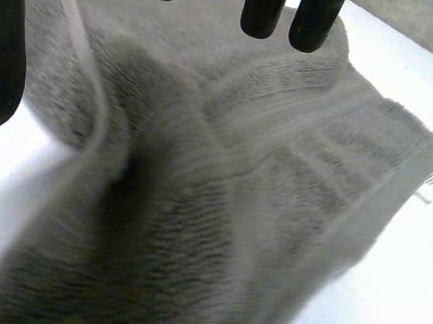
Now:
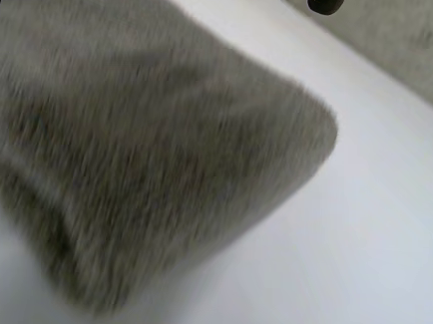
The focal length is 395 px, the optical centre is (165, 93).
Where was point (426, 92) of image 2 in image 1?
[423, 44]
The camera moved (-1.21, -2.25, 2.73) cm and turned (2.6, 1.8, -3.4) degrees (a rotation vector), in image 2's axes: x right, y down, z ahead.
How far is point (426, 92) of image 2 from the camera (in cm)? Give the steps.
Match in image 1: (423, 44)
Lens distortion: too large to triangulate
Depth: about 58.8 cm
